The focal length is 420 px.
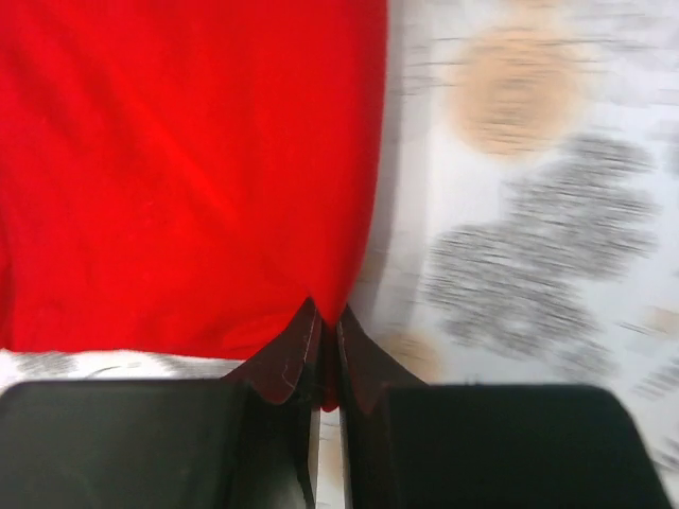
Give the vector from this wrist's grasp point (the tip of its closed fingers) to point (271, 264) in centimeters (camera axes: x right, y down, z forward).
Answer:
(-2.0, -1.6, 0.1)

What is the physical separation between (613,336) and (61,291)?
0.216 meters

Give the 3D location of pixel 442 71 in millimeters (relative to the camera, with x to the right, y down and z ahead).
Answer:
(38, -63, 140)

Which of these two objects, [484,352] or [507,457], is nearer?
[507,457]

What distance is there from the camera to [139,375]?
7.52 inches

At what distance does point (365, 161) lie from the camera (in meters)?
0.136

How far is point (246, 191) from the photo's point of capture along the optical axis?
5.80 inches

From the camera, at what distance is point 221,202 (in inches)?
5.97

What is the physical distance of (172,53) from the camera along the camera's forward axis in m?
0.144

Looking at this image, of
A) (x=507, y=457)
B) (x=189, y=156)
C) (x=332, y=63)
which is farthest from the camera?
(x=189, y=156)

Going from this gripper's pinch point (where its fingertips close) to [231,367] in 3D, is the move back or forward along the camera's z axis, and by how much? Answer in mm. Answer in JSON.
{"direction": "forward", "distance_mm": 20}

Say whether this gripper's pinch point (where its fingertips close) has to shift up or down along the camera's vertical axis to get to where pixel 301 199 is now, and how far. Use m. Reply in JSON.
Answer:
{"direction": "up", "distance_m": 0.038}

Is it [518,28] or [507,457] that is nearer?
[507,457]

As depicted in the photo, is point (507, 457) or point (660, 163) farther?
point (660, 163)

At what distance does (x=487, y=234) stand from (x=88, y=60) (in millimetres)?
160

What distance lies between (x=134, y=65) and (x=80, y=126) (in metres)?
0.034

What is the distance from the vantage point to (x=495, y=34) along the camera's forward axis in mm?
135

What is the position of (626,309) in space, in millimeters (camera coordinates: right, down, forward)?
(100, 17, 139)

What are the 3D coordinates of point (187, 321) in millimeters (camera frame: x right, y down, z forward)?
(-56, 25, 163)

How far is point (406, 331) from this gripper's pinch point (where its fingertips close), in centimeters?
3.2

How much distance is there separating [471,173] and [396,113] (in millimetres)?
33

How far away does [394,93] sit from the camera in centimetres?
14.5

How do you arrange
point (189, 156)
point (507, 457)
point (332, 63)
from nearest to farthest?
1. point (507, 457)
2. point (332, 63)
3. point (189, 156)

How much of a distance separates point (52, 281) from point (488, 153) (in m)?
0.182

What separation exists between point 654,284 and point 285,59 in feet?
0.466

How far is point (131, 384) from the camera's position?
0.110ft

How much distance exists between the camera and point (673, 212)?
132 mm
